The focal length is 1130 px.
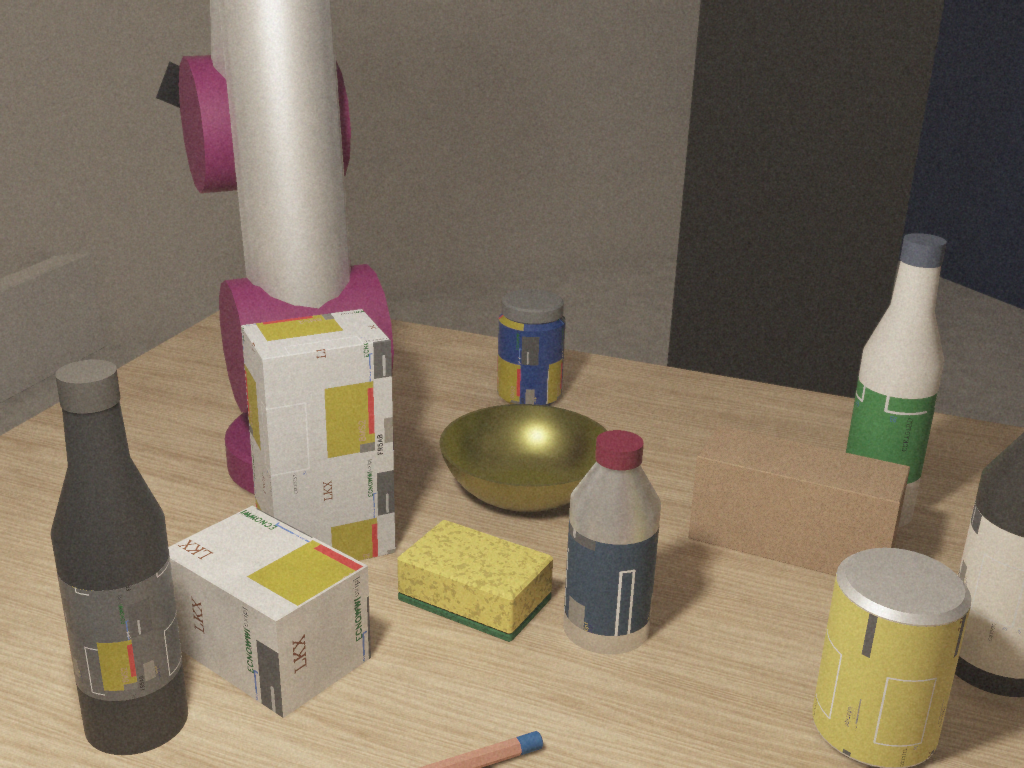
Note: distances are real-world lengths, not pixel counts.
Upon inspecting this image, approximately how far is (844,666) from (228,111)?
59.5 cm

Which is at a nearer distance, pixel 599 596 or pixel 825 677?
pixel 825 677

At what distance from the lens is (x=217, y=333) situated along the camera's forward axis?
1.23 m

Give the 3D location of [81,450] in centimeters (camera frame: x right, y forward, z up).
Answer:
(-22.4, 58.7, -3.5)

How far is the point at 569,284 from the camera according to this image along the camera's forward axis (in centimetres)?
394.0

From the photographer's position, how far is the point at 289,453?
2.560 feet

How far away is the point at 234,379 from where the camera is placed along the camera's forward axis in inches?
36.29

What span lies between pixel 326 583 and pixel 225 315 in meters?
0.31

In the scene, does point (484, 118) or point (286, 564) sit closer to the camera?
point (286, 564)

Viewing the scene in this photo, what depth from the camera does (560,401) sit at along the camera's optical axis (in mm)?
1099

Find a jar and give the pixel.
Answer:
(531, 347)

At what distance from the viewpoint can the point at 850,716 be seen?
2.144 feet

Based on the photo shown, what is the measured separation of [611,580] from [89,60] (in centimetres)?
277.1

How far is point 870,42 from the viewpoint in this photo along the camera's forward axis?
6.683 feet

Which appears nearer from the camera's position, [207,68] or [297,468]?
[297,468]

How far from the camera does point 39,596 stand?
2.597 feet

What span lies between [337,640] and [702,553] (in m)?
0.30

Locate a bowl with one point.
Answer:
(521, 454)

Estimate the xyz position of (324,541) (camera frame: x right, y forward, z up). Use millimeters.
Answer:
(-136, 821, -115)
